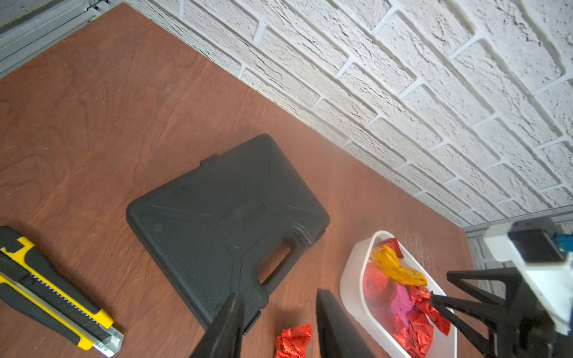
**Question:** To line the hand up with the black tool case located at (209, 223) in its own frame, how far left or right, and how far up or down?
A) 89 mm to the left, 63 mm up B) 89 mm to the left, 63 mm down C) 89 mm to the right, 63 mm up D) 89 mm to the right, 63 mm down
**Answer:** B

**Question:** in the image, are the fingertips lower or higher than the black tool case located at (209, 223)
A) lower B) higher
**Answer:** A

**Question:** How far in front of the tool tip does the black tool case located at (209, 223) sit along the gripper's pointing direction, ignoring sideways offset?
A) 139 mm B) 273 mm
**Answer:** A

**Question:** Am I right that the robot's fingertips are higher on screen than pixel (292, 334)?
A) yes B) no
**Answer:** A

